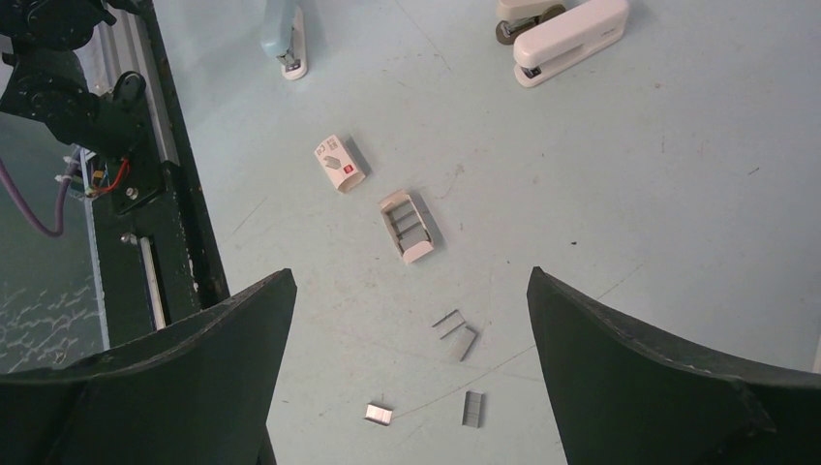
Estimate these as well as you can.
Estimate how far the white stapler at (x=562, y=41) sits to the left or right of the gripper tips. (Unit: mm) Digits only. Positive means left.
-131
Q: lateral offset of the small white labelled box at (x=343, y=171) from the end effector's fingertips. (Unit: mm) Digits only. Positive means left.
+67
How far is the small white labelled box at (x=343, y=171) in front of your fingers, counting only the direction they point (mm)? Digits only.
223
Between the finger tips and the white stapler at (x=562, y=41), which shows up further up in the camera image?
the white stapler at (x=562, y=41)
